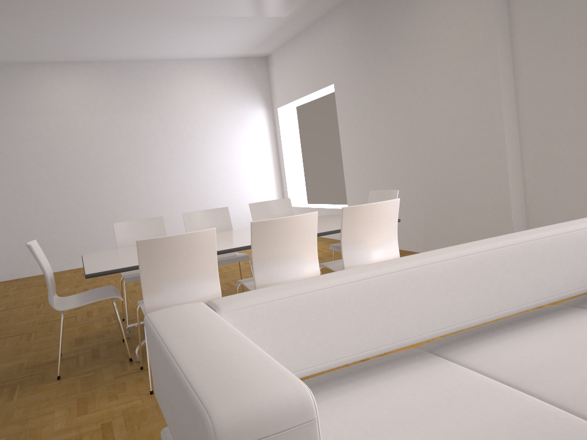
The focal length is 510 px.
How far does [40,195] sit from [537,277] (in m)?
8.36

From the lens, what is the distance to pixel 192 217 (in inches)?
201

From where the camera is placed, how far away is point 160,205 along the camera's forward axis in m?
9.26

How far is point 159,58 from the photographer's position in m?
9.14

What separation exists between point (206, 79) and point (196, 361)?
29.8 ft

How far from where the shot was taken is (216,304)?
1.49m

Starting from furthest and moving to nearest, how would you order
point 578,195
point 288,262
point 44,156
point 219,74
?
point 219,74 > point 44,156 > point 578,195 > point 288,262

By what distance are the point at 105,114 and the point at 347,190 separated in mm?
4447

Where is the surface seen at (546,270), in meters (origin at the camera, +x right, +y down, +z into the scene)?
(0.95, 0.23, 1.91)

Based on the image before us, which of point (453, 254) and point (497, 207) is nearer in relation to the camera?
point (453, 254)

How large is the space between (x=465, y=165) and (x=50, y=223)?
6728 millimetres

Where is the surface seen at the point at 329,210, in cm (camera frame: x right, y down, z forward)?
(61, 2, 847)

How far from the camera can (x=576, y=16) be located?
4.26 meters

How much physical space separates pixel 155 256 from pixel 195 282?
300mm

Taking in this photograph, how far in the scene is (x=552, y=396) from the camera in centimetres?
138

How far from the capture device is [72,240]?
8.68 m

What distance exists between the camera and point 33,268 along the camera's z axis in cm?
846

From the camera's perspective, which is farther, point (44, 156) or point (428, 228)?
point (44, 156)

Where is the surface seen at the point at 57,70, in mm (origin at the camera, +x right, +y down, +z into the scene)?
(-3964, -2340, 8541)

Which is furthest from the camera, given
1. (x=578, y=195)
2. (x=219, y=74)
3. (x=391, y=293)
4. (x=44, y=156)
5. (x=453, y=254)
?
(x=219, y=74)

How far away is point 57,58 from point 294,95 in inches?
157

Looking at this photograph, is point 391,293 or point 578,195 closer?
point 391,293

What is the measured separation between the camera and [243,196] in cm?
990
